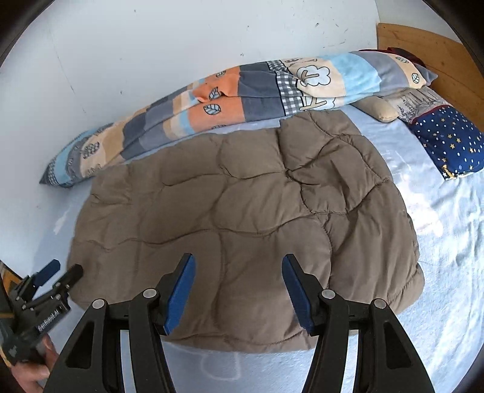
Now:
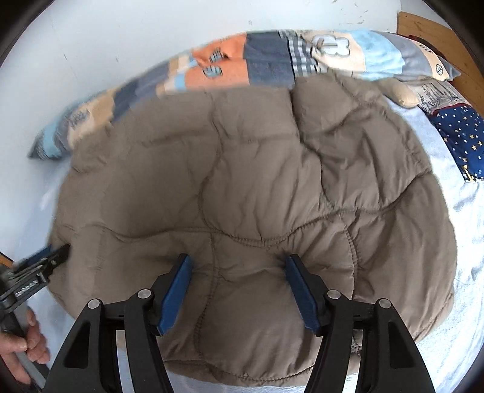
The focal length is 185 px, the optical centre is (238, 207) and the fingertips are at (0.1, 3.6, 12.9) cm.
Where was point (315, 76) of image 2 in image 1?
[296, 118]
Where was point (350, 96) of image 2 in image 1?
[323, 133]
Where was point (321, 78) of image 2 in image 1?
[300, 120]
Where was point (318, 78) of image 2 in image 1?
[297, 120]
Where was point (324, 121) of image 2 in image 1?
[303, 156]
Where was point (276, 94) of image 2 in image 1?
[266, 138]
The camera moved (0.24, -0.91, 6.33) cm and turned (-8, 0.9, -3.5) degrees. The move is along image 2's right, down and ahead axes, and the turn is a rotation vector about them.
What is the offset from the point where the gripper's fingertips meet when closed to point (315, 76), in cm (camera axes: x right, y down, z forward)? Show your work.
Same point in image 1: (296, 118)
Lens distortion: too large to triangulate
Estimated depth ≈ 15.4 cm
Right of the camera ≈ 8.5 cm
Down from the camera ≈ -14.5 cm
From the fingertips = (right, down, depth) − fingertips = (8.5, -14.5, 15.4) − (0.1, 3.6, 12.9) = (8.4, -18.1, 2.5) cm
If I closed now, would that point be between the fingertips? no
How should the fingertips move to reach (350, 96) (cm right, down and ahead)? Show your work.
Same point in image 1: (323, 133)
Lens distortion: too large to triangulate
Estimated depth ≈ 13.8 cm
Right of the camera ≈ 11.4 cm
Down from the camera ≈ -11.3 cm
From the fingertips = (right, down, depth) − fingertips = (11.4, -11.3, 13.8) − (0.1, 3.6, 12.9) = (11.3, -14.9, 0.9) cm
If I closed now, would that point be between the fingertips? no
